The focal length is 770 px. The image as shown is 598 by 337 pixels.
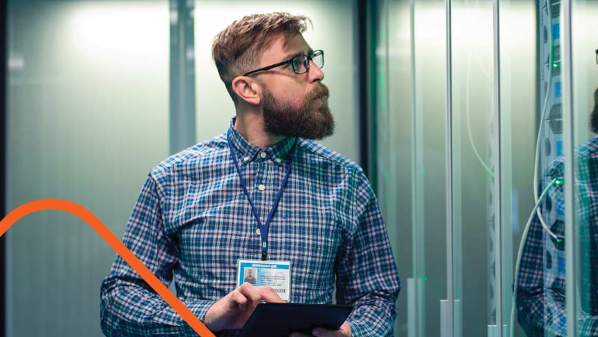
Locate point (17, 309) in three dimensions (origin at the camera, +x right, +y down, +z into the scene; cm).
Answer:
(-132, 66, 361)

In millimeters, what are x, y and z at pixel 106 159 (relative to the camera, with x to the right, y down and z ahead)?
(-925, -44, 3698)

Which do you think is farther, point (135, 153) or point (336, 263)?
point (135, 153)

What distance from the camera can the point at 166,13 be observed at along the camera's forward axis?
3.67m

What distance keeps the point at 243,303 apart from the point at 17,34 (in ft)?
8.47

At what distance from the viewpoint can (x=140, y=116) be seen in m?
3.68

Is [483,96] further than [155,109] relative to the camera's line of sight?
No

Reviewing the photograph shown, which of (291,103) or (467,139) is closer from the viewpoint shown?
(291,103)

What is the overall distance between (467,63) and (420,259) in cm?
91

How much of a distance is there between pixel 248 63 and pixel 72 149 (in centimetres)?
201

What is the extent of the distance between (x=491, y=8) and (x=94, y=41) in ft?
7.38

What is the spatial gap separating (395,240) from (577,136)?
194 centimetres

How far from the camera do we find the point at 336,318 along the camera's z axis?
4.84ft

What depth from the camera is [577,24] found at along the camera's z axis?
141cm

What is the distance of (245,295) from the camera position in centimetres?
156

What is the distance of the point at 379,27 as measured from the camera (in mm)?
3529

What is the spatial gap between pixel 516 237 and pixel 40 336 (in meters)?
2.59

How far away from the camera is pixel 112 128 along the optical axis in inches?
145

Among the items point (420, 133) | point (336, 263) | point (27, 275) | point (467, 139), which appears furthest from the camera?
point (27, 275)

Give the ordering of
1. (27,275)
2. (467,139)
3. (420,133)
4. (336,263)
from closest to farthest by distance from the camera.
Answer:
(336,263), (467,139), (420,133), (27,275)

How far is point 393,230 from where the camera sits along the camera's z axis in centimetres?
332

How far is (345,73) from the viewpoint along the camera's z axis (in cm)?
371

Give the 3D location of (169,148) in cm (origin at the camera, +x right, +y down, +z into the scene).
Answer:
(-62, -10, 369)
